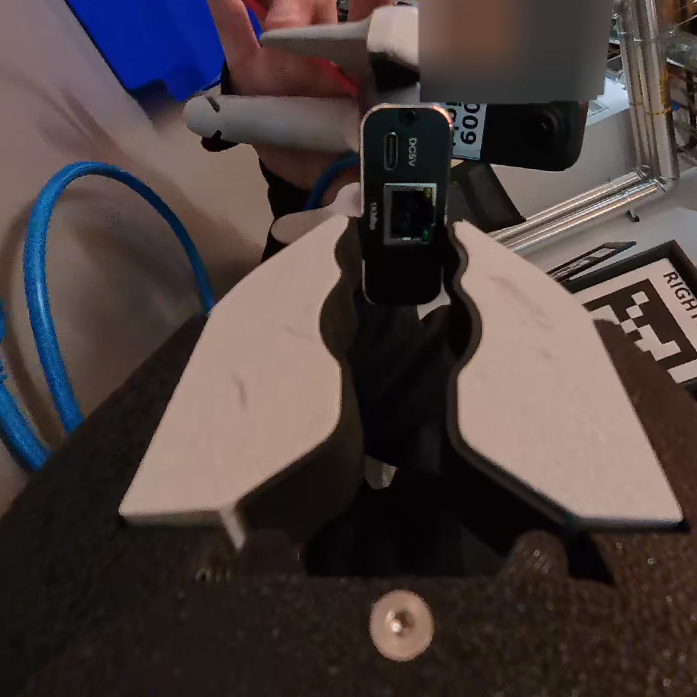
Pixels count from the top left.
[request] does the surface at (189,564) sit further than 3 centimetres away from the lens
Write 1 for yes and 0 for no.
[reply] 1
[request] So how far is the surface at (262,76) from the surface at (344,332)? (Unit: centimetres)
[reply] 17.7 centimetres
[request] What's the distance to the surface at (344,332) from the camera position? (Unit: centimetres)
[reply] 10.3 centimetres
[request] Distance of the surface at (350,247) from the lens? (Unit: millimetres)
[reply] 120 millimetres
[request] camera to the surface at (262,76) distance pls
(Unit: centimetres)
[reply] 22.6 centimetres
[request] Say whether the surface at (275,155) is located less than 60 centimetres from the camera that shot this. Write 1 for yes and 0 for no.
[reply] 1
